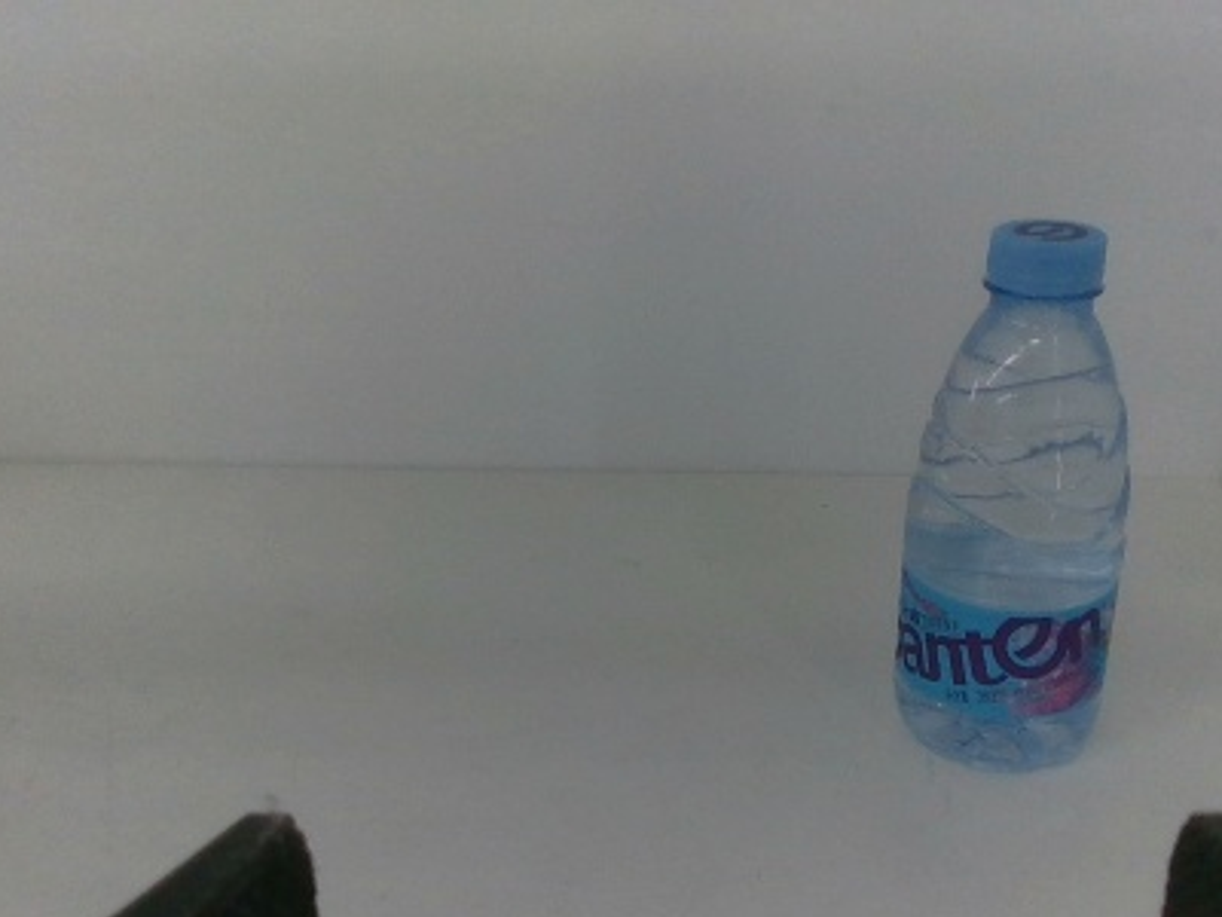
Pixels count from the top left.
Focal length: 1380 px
- the blue cap near (1049, 264) depth from viewpoint: 38 cm
- true width of the blue cap near (1049, 264): 3 cm
